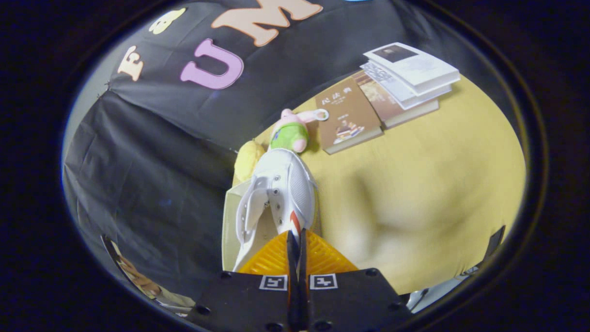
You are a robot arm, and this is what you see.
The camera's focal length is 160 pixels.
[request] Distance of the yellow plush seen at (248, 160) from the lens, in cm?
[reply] Roughly 57.8 cm.
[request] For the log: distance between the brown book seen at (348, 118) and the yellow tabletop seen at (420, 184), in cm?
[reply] Approximately 26.1 cm.
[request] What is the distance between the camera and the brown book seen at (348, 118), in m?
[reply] 0.392 m or so.
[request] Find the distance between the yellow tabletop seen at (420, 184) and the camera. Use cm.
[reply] I'd say 23.6 cm.
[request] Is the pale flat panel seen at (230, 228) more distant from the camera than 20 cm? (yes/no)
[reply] Yes.
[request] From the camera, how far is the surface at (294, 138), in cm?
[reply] Looks like 43.5 cm.
